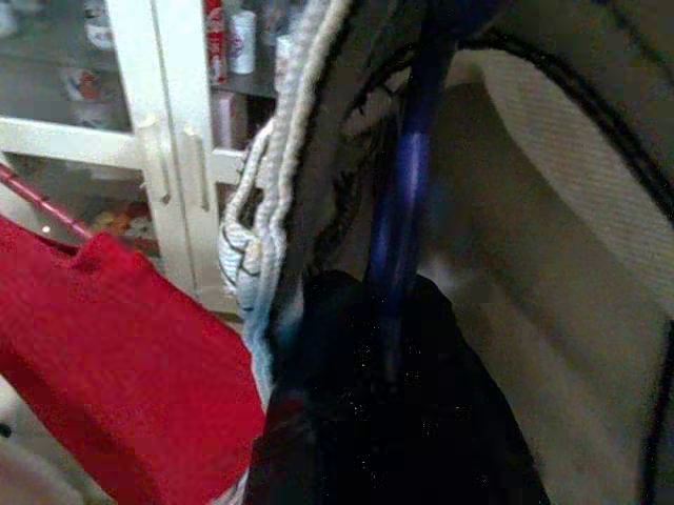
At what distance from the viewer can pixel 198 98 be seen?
2.063ft

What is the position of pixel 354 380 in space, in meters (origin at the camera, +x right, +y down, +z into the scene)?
(0.002, 0.020, 0.064)

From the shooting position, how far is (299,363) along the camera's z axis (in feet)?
0.22

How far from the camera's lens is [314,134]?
0.211ft

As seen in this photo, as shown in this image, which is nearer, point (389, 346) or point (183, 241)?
point (389, 346)

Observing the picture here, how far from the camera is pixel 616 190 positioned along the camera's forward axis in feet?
0.25

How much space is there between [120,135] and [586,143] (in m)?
0.77

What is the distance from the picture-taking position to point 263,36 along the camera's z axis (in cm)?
63.2

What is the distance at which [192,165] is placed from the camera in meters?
0.70

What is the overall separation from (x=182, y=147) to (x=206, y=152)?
42 millimetres

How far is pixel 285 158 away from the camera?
0.210 ft

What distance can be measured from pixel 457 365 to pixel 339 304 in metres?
0.02

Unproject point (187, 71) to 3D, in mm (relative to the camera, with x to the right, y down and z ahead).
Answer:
(-215, -253, 597)

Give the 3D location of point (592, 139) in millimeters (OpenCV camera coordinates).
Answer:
(45, -20, 76)

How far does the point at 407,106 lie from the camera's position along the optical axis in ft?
0.22

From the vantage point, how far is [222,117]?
681mm

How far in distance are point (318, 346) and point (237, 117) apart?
2.244ft

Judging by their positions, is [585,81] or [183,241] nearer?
[585,81]

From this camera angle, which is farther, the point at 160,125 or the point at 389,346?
the point at 160,125

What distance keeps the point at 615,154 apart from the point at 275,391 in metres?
0.07

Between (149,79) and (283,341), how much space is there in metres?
0.65
